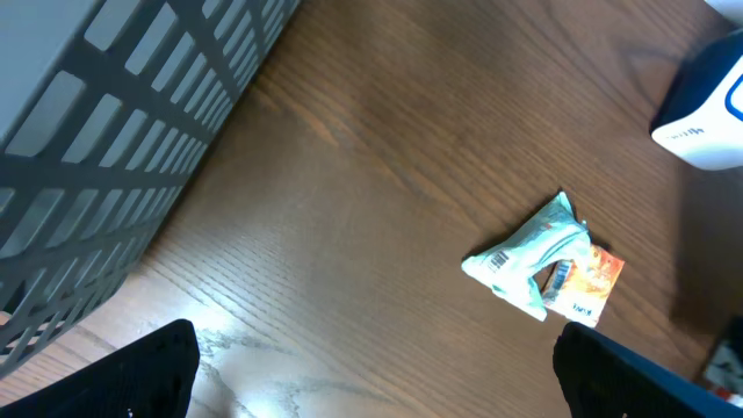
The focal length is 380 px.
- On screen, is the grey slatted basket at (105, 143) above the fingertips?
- Yes.
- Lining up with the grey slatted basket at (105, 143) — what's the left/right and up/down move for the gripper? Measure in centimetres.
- To aim the arm at the grey slatted basket, jog it 10.5 cm left and 3.1 cm up.
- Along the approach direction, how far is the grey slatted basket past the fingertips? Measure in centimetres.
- The along-axis distance from the fingertips to the grey slatted basket works out to 7.2 cm.
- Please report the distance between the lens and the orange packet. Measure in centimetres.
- The distance between the lens and the orange packet is 36.2 cm.
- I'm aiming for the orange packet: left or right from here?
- The lateral correction needed for the orange packet is to the right.
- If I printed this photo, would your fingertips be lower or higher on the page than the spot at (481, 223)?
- The fingertips are lower in the photo.
